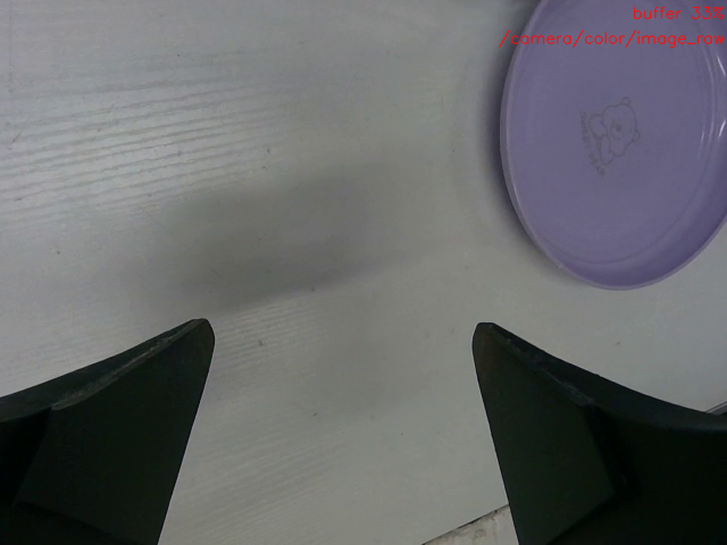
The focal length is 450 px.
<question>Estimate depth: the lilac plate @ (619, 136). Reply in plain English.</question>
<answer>The photo places the lilac plate @ (619, 136) at a depth of 279 mm.</answer>
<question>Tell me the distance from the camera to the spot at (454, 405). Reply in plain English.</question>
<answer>The spot at (454, 405) is at a depth of 281 mm.</answer>
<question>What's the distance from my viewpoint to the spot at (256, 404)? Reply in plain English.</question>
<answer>The estimated depth of the spot at (256, 404) from the camera is 237 mm.</answer>
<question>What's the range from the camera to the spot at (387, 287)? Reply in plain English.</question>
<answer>The spot at (387, 287) sits 249 mm from the camera.</answer>
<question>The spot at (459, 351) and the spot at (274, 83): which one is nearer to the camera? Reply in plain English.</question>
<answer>Between the spot at (459, 351) and the spot at (274, 83), the one more in the foreground is the spot at (274, 83).</answer>
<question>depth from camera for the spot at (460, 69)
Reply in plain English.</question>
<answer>The spot at (460, 69) lies at roughly 237 mm from the camera.</answer>
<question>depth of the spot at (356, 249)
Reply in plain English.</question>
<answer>The spot at (356, 249) sits 238 mm from the camera.</answer>
